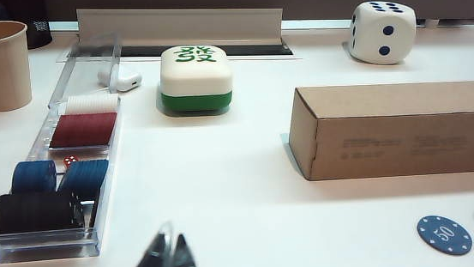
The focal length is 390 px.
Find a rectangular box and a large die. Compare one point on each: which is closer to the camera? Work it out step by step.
Rectangular box: at (351, 131), depth ~ 34.6 cm
Large die: at (381, 39), depth ~ 59.5 cm
Depths: 34.6 < 59.5
Answer: rectangular box
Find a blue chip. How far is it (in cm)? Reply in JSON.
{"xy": [441, 232], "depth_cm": 31.0}
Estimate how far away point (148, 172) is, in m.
0.37
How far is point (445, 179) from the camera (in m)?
0.37
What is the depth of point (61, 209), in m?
0.28
